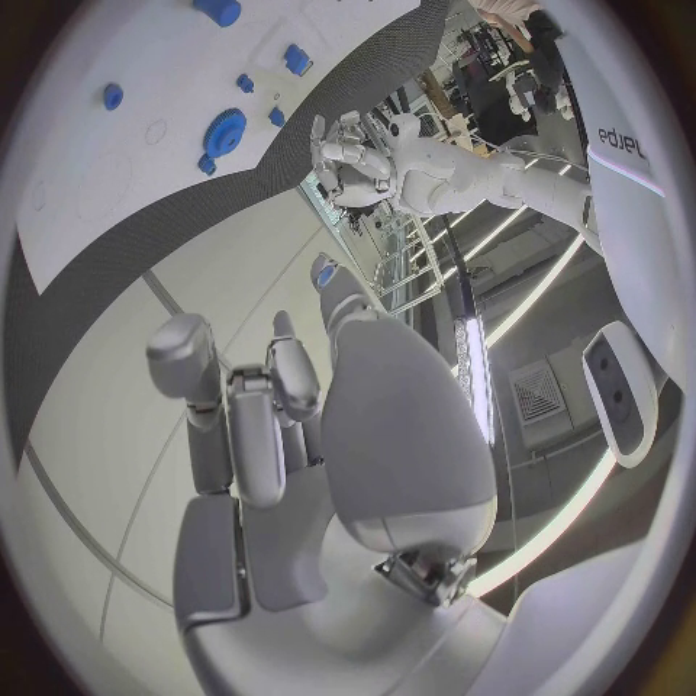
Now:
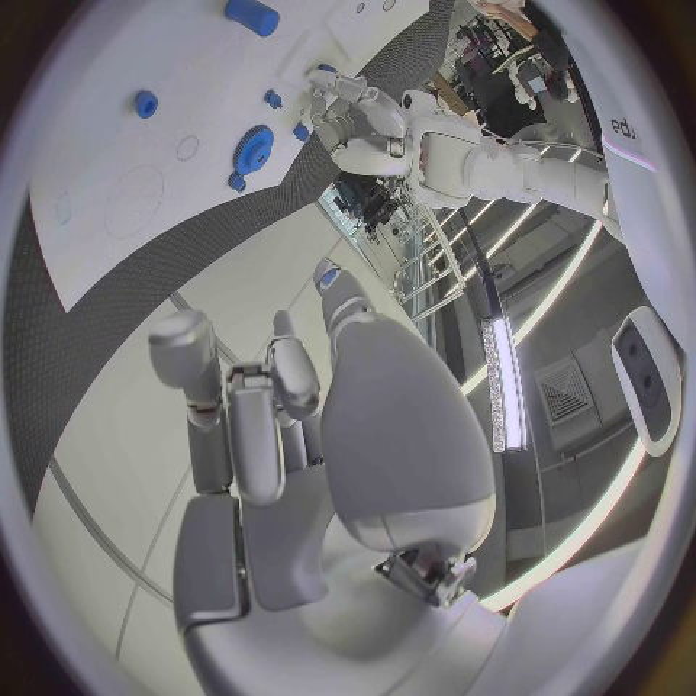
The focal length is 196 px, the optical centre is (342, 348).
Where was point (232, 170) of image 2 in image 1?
[202, 153]
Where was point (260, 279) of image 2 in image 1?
[237, 262]
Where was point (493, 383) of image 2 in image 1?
[463, 381]
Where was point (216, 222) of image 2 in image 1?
[187, 204]
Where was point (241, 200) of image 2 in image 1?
[213, 183]
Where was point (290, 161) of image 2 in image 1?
[265, 146]
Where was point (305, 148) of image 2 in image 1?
[282, 133]
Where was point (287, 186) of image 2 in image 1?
[264, 170]
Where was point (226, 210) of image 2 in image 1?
[197, 192]
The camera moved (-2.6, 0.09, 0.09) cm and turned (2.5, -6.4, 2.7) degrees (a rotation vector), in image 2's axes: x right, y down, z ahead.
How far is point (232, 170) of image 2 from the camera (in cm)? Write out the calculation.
In image 1: (202, 153)
Lens distortion: too large to triangulate
Depth ~ 20.2 cm
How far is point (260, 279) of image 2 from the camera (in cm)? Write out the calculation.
In image 1: (237, 262)
Lens distortion: too large to triangulate
Depth ~ 113.8 cm
